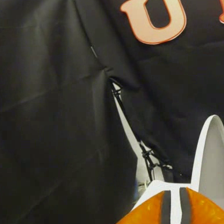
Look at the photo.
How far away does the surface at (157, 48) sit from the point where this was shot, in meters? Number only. 0.986
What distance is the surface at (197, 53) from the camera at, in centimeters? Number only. 83.9
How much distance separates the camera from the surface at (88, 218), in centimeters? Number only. 86.1
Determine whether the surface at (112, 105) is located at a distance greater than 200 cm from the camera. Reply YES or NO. NO
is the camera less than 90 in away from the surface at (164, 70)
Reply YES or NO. YES
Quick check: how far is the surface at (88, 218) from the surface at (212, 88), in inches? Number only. 40.3
